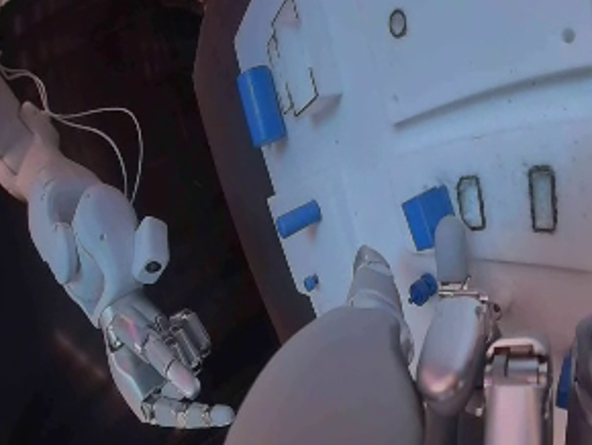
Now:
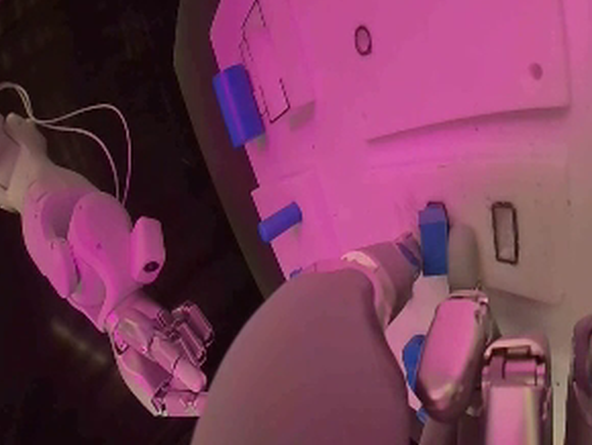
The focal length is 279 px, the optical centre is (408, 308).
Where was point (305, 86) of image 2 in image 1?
[333, 77]
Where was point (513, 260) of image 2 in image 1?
[551, 228]
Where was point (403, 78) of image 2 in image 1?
[438, 54]
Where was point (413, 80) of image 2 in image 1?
[448, 55]
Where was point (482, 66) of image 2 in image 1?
[517, 34]
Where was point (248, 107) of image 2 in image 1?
[270, 105]
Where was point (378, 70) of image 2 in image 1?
[412, 51]
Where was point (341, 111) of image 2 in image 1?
[370, 99]
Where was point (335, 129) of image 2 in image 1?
[362, 119]
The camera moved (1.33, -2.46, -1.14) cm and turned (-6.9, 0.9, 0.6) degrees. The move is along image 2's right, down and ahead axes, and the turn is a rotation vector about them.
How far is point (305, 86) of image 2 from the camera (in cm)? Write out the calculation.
In image 1: (333, 77)
Lens distortion: too large to triangulate
Estimated depth ≈ 15.1 cm
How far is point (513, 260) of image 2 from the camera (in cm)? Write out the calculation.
In image 1: (551, 228)
Lens distortion: too large to triangulate
Estimated depth ≈ 11.9 cm
